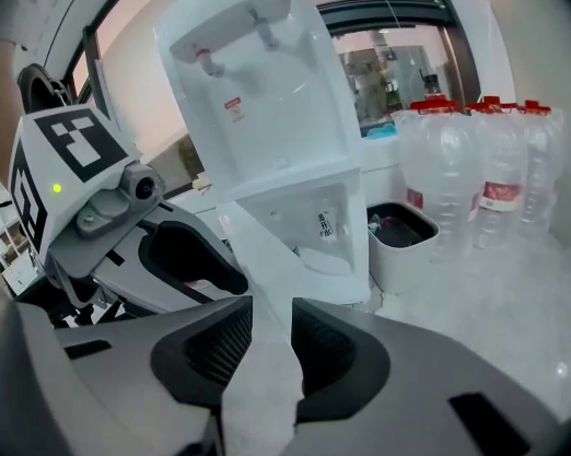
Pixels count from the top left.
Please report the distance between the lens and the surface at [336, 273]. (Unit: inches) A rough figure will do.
Somewhere near 19 in.
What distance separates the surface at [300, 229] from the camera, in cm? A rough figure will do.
It's 50 cm away.
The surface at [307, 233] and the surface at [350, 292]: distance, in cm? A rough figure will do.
~22 cm
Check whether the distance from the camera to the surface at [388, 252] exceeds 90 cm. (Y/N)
N.
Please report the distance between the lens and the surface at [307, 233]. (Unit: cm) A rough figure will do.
Around 51 cm.
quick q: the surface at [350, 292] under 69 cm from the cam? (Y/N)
Y.
